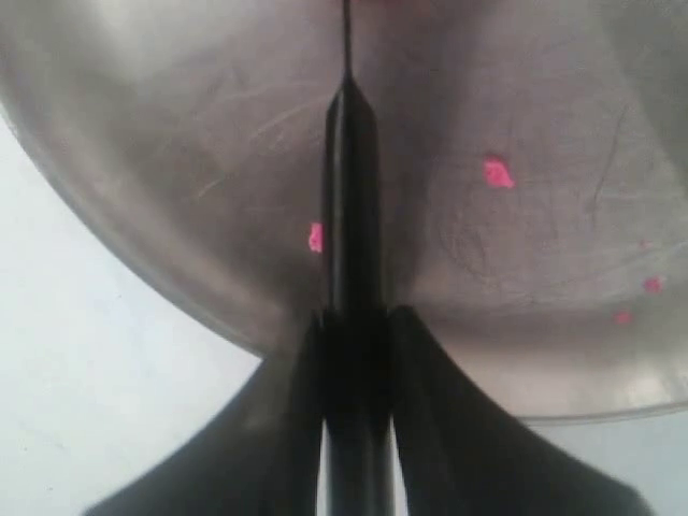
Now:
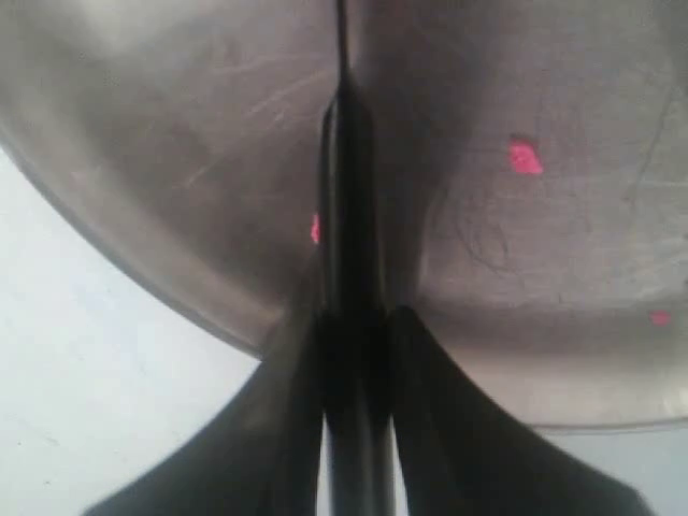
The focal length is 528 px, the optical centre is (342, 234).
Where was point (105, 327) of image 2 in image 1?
[116, 332]
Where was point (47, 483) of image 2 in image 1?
[50, 488]
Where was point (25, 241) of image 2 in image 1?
[44, 250]
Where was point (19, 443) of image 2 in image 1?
[25, 448]
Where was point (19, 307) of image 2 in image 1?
[35, 314]
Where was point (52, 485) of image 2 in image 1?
[54, 490]
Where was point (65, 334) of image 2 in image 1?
[76, 339]
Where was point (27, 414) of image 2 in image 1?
[35, 419]
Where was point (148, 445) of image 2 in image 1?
[151, 448]
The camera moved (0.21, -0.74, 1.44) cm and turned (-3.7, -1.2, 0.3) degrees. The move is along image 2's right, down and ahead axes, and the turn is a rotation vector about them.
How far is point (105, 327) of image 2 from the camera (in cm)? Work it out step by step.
Same point in image 1: (116, 332)
Lens distortion: small
With the camera's turn undone = (116, 332) rotated by (3.7, 1.2, -0.3) degrees = (132, 298)
Parallax in y = 298 - 327 = -29 px
Pixels from centre = 298 - 234 = 64 px
Depth = (focal length * move down - pixels from centre * move ahead) / parallax = (528 * (-0.74) - 64 * 1.44) / (-29) = (-390.72 - 92.16) / (-29) = -482.88 / (-29) = 16.7 cm
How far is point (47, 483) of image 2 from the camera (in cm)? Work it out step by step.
Same point in image 1: (50, 488)
Lens distortion: small
With the camera's turn undone = (50, 488) rotated by (3.7, 1.2, -0.3) degrees = (73, 446)
Parallax in y = 446 - 483 = -37 px
Pixels from centre = 446 - 234 = 212 px
Depth = (focal length * move down - pixels from centre * move ahead) / parallax = (528 * (-0.74) - 212 * 1.44) / (-37) = (-390.72 - 305.28) / (-37) = -696 / (-37) = 18.8 cm
